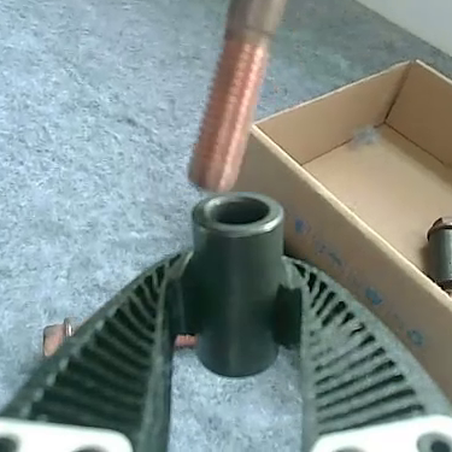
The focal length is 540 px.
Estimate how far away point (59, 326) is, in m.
0.20
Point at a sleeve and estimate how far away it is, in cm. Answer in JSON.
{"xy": [235, 285], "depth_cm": 10.1}
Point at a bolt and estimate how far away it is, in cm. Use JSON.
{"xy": [239, 78], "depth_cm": 9.1}
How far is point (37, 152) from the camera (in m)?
0.29
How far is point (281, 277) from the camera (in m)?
0.11
